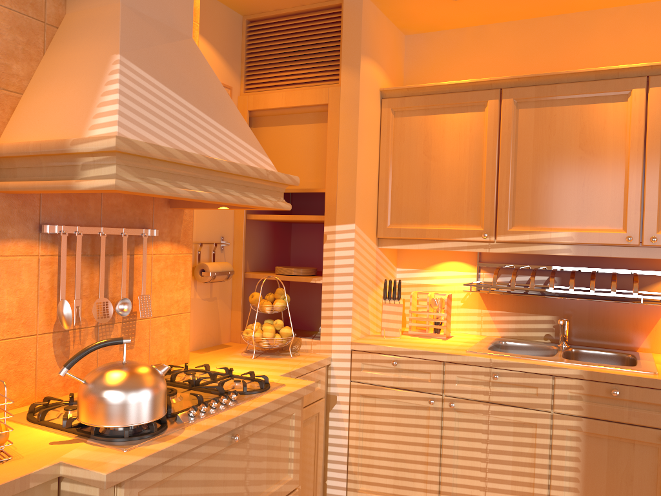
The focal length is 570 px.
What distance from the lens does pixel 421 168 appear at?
2.85m

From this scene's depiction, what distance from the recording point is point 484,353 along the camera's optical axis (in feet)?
8.20

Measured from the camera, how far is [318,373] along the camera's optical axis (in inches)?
104

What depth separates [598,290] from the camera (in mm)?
2784

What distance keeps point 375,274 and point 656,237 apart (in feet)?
4.19

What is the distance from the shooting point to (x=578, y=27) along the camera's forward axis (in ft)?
9.27

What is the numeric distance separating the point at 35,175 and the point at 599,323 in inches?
98.3

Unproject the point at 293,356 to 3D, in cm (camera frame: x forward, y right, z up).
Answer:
(272, -18, -51)

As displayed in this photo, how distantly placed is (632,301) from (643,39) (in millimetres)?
1242

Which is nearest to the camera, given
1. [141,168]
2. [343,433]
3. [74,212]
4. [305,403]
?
[141,168]

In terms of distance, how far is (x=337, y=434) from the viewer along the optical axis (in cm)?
275

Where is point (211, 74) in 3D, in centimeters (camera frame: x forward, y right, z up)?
(208, -43, 63)

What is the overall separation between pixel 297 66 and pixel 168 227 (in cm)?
111

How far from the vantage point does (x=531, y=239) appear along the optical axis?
2.61 meters

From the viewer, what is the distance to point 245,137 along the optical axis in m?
2.09

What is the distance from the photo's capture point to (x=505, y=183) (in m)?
2.66

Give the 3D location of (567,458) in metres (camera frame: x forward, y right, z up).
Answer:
(2.29, 0.95, -0.84)

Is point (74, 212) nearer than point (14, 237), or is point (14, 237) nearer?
point (14, 237)

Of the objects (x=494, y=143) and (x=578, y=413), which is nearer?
(x=578, y=413)

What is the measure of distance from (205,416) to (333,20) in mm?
1974

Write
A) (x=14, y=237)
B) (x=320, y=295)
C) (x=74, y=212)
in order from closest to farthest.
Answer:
(x=14, y=237) → (x=74, y=212) → (x=320, y=295)

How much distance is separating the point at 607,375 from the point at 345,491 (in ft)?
4.28

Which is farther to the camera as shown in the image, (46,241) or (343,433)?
(343,433)
